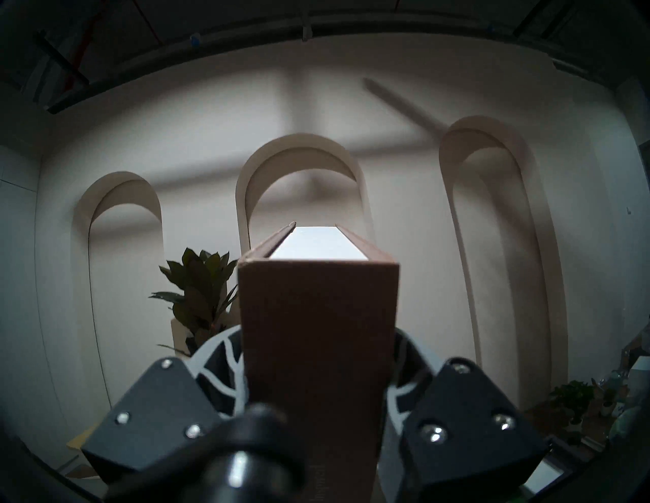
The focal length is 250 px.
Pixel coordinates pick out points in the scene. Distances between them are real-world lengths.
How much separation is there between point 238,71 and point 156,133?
0.720 metres

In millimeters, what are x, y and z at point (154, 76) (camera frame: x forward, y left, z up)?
(1578, 1261, 1319)

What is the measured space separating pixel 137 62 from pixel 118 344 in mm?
2195

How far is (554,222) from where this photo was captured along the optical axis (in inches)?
57.54

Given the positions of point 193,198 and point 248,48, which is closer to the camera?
point 193,198

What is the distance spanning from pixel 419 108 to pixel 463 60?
66.8 cm

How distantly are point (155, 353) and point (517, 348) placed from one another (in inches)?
100.59

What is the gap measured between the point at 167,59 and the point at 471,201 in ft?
8.258

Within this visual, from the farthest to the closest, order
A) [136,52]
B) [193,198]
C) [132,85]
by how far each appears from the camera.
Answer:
[136,52] → [132,85] → [193,198]

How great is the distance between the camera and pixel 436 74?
1584 millimetres

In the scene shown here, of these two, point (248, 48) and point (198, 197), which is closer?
point (198, 197)

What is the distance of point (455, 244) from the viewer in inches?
56.91

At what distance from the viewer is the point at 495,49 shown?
64.33 inches

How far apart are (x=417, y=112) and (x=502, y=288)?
1349 millimetres

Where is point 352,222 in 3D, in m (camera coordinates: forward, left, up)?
(1.652, -0.215, 0.185)

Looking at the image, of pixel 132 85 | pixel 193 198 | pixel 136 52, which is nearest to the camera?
pixel 193 198

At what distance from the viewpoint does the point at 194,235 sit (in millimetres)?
1449

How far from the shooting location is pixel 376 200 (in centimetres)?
148.0

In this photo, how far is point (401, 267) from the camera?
1.439m

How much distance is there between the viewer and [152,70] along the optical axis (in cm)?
159.4

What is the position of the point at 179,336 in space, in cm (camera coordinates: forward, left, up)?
(138.8, 83.9, -51.2)

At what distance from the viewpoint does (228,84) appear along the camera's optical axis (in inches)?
61.68

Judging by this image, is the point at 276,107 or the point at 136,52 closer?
the point at 276,107
